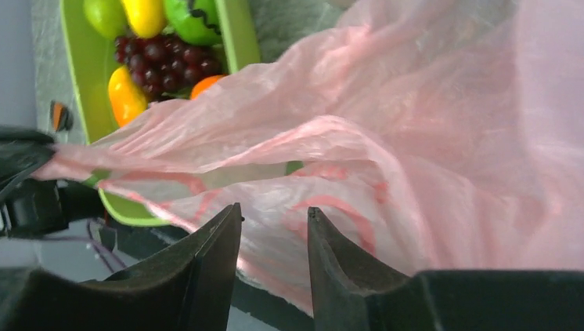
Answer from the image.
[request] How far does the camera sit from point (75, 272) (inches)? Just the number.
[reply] 26.5
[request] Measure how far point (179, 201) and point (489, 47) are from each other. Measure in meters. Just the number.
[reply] 0.255
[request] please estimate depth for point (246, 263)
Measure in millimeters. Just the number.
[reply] 161
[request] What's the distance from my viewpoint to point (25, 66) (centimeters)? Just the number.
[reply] 68.9
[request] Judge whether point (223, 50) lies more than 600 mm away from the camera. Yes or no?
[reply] no
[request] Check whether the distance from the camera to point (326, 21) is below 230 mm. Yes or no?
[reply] no
